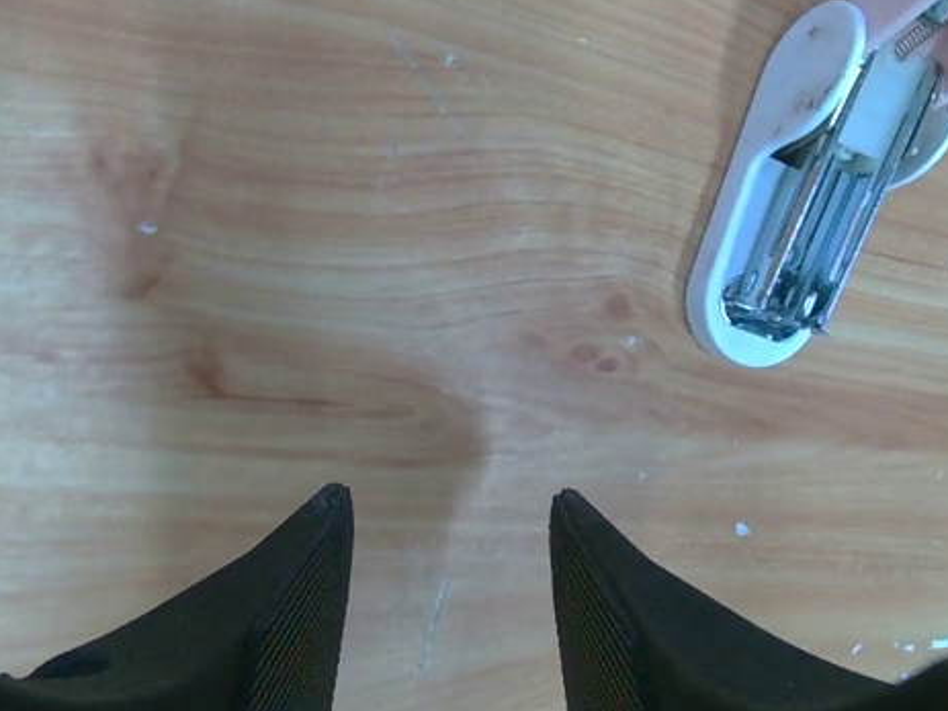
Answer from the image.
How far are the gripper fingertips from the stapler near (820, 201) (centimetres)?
The stapler near (820, 201) sits 8.8 cm from the gripper's fingertips.
